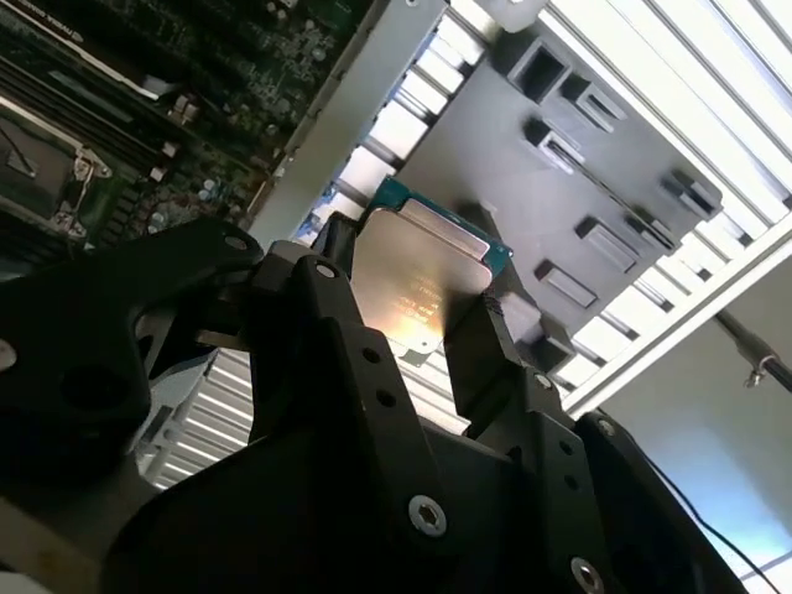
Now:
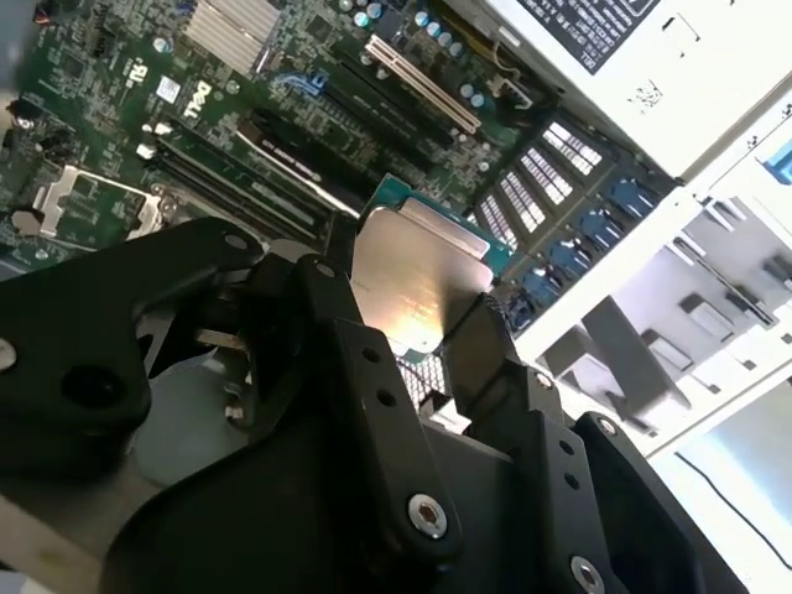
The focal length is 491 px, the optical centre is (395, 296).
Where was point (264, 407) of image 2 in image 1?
on the gripper
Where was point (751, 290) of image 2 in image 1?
[651, 213]
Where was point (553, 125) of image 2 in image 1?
out of view
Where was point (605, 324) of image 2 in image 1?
hidden
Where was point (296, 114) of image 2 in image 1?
out of view
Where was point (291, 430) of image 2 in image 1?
on the gripper
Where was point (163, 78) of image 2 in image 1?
out of view
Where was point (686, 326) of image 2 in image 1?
[584, 257]
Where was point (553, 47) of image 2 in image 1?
out of view
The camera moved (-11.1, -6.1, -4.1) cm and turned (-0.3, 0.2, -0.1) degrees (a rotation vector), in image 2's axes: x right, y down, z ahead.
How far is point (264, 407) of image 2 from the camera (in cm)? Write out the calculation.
Same point in image 1: it moves with the camera, so can't triangulate
Depth by eye ≈ 9.7 cm
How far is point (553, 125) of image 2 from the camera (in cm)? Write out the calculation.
Same point in image 1: out of view, so can't triangulate
Depth by eye ≈ 31.5 cm
